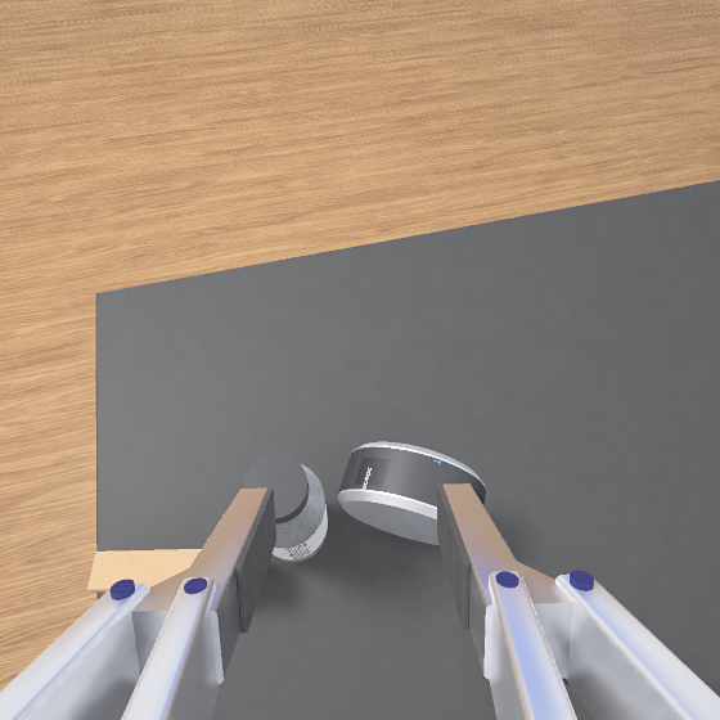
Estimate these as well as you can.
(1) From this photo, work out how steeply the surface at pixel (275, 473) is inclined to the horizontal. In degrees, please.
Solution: 0
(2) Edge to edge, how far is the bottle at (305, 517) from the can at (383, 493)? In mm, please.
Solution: 8
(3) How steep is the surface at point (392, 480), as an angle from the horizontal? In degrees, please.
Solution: 20
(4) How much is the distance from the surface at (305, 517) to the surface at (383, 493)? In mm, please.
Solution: 43
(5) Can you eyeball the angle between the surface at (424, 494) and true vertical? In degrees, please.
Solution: 85
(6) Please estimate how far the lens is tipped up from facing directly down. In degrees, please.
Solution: 29
